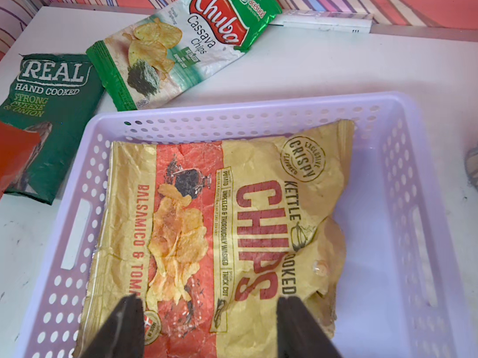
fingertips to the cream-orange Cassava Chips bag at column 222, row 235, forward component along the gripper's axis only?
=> 17.2 centimetres along the approach axis.
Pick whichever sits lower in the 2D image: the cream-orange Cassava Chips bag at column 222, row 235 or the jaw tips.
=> The jaw tips are lower in the 2D image.
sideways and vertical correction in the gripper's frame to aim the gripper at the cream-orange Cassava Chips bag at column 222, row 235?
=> You'd move 0.4 centimetres to the right and 12.6 centimetres down.
